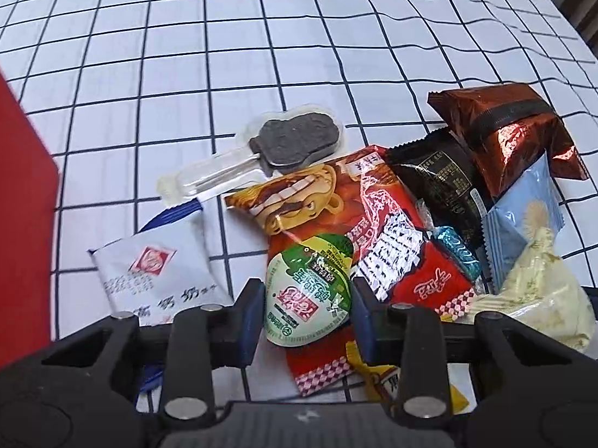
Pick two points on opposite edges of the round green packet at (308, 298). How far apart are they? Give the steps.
Real size ≈ 3.9 cm
Opposite edges: (307, 345), (310, 237)
Size in the image = √((310 − 307)² + (345 − 237)²) = 108 px
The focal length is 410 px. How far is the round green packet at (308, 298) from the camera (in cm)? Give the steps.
Distance = focal length × real size ÷ size in the image = 410 × 3.9 ÷ 108 = 14.8 cm
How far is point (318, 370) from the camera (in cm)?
17.3
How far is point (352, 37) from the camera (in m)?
0.304
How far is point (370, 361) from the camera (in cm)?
10.1
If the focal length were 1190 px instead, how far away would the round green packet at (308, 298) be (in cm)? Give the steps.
Distance = focal length × real size ÷ size in the image = 1190 × 3.9 ÷ 108 = 43.0 cm
